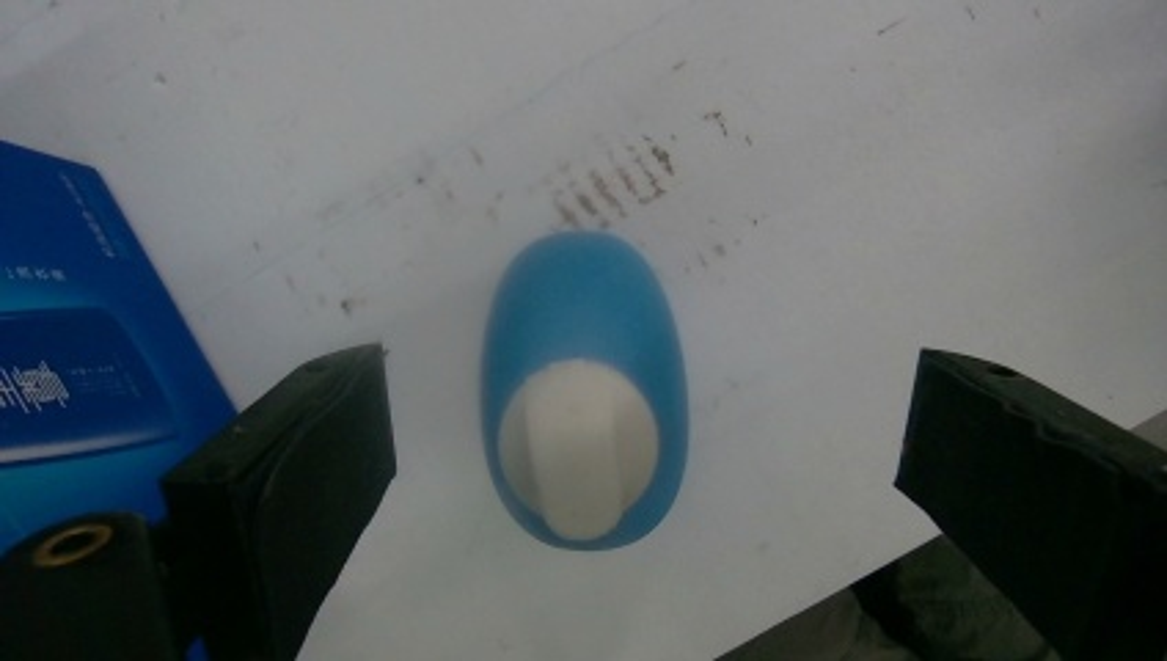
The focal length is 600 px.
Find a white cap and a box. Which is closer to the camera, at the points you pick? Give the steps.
White cap: pixel (576, 439), depth ≈ 11.6 cm
Box: pixel (114, 403), depth ≈ 24.5 cm
Compare the depths: 11.6 < 24.5
Answer: white cap
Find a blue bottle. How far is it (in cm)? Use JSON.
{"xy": [584, 400], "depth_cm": 11.9}
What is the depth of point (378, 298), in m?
0.312
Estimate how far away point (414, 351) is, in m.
0.312
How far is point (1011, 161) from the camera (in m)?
0.300
